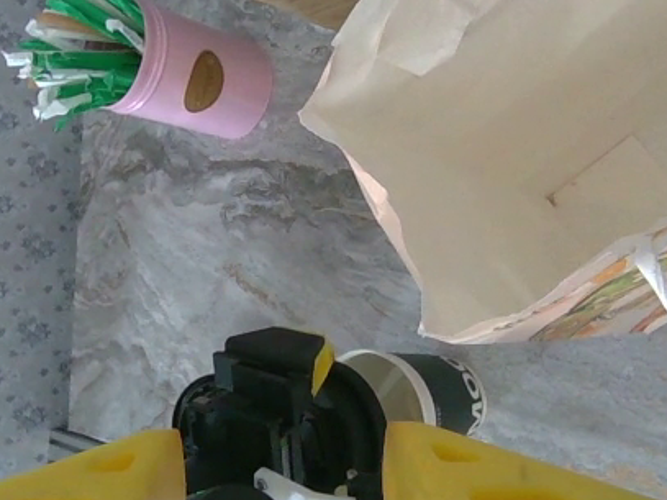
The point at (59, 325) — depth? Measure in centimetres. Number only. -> 89.5
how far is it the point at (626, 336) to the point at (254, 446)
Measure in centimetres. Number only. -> 25.7
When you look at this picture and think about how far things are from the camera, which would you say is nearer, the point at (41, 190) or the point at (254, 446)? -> point at (254, 446)
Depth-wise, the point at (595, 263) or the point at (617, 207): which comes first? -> point at (595, 263)
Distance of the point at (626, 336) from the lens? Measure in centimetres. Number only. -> 43.3
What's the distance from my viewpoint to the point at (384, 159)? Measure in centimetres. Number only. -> 25.4
